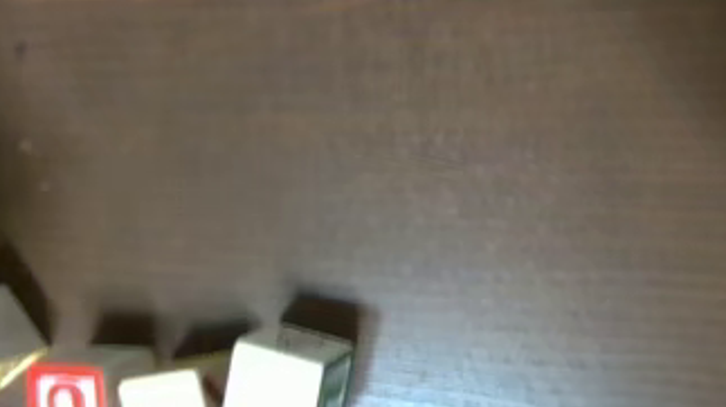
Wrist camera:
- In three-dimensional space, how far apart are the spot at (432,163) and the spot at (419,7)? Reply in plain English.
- Measured in 3D, the distance from the spot at (432,163) to the spot at (419,7) is 0.050 m.
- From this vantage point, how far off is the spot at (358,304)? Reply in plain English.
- The depth of the spot at (358,304) is 0.250 m.
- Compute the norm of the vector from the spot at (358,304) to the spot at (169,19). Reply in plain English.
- The real-world distance between the spot at (358,304) and the spot at (169,19) is approximately 0.120 m.
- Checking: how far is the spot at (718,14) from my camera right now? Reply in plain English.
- The spot at (718,14) sits 0.211 m from the camera.
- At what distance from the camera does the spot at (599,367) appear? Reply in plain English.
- From the lens, the spot at (599,367) is about 0.224 m away.
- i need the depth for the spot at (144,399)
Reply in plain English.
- The spot at (144,399) sits 0.241 m from the camera.
